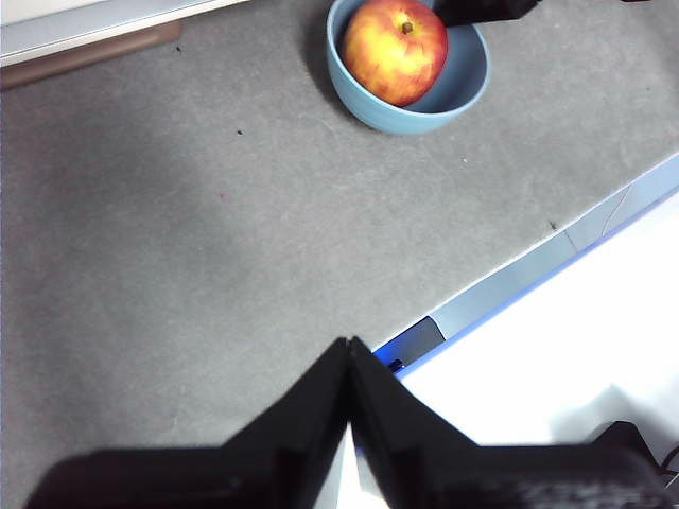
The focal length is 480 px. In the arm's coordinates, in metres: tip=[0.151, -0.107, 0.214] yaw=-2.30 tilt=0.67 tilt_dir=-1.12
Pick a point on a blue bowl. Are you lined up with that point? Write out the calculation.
Blue bowl: pixel (460, 84)
Spot straight below the gripper: (259, 376)
Offset right in the picture ≈ 0.134 m
Offset up in the picture ≈ 0.210 m
Picture right, in the arm's axes = (cos(yaw), sin(yaw)) = (cos(-2.30), sin(-2.30)) = (-0.666, -0.746)
Picture up, in the arm's axes = (-sin(yaw), cos(yaw)) = (0.746, -0.666)
Move = offset right × picture right + offset up × picture up = 0.134 × (-0.666, -0.746) + 0.210 × (0.746, -0.666) = (0.067, -0.240) m
Target = tip + move = (0.151, -0.107) + (0.067, -0.240) = (0.218, -0.347) m
Distance to move = √(0.067² + (-0.240)²) = 0.249 m
Lined up (within 0.02 m)? 0.249 ≥ 0.02, so no
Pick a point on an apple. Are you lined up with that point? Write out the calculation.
Apple: pixel (395, 48)
Spot straight below the gripper: (259, 376)
Offset right in the picture ≈ 0.071 m
Offset up in the picture ≈ 0.208 m
Picture right, in the arm's axes = (cos(yaw), sin(yaw)) = (cos(-2.30), sin(-2.30)) = (-0.666, -0.746)
Picture up, in the arm's axes = (-sin(yaw), cos(yaw)) = (0.746, -0.666)
Move = offset right × picture right + offset up × picture up = 0.071 × (-0.666, -0.746) + 0.208 × (0.746, -0.666) = (0.108, -0.191) m
Target = tip + move = (0.151, -0.107) + (0.108, -0.191) = (0.259, -0.298) m
Distance to move = √(0.108² + (-0.191)²) = 0.219 m
Lined up (within 0.02 m)? 0.219 ≥ 0.02, so no
